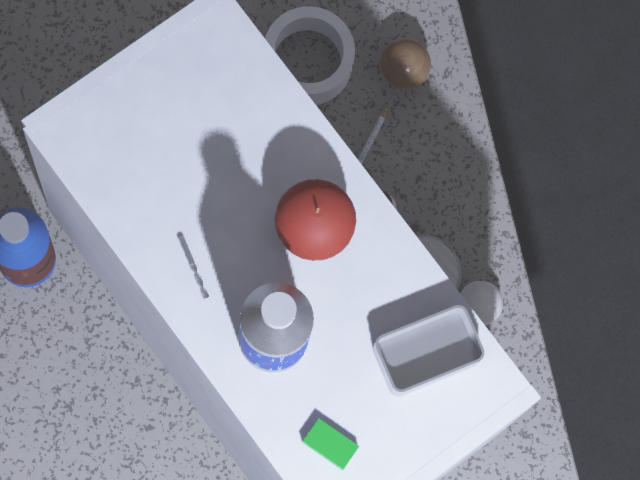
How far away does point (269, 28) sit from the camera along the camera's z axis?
2334 millimetres

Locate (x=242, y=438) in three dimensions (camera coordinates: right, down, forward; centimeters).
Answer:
(-7.4, 19.0, 202.2)

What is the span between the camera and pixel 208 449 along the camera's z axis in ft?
7.487

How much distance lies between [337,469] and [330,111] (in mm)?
564

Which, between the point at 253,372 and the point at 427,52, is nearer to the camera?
the point at 253,372

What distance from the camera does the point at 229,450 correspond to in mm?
2247

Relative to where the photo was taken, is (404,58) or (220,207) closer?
(220,207)

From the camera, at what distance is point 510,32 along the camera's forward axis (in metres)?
3.304

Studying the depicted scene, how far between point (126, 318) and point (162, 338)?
21.8 cm

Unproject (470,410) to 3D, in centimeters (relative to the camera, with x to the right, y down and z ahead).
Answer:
(13.9, 15.7, 194.7)

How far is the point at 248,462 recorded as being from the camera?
213.4 cm

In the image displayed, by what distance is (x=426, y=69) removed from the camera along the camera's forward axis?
92.06 inches

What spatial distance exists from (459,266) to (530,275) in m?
0.936

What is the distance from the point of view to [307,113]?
1997mm

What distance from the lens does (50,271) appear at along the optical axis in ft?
7.542

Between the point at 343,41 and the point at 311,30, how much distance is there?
2.50 inches

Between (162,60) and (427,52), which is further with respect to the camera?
(427,52)
